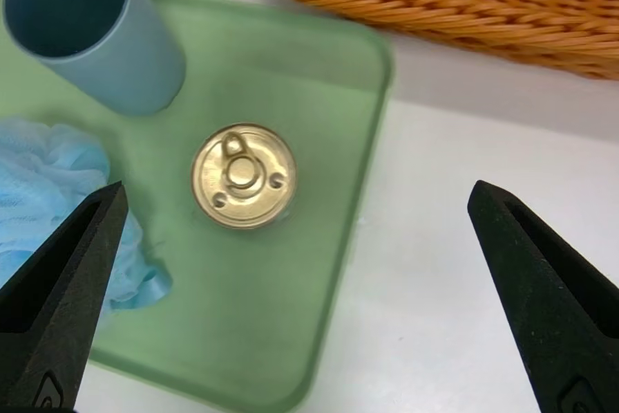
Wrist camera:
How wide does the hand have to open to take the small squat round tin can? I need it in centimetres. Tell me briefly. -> Best guess: 6.4 centimetres.
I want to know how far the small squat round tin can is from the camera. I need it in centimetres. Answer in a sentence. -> It's about 27.6 centimetres away.
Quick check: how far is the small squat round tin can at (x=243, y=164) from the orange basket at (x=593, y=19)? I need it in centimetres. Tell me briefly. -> Close to 18.9 centimetres.
